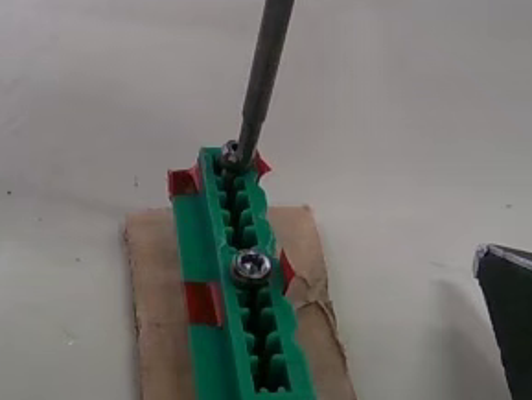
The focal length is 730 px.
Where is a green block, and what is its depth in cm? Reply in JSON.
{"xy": [253, 378], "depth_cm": 8.6}
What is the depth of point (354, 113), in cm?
14.3
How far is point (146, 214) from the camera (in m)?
0.12
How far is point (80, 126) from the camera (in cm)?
13.8
